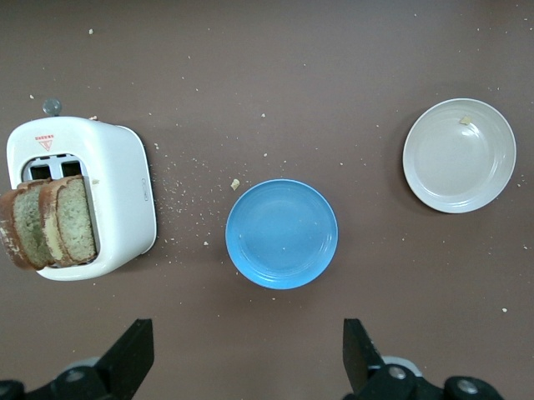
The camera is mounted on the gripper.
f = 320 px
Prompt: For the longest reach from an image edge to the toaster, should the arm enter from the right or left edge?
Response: right

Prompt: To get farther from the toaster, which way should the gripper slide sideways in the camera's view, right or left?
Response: right

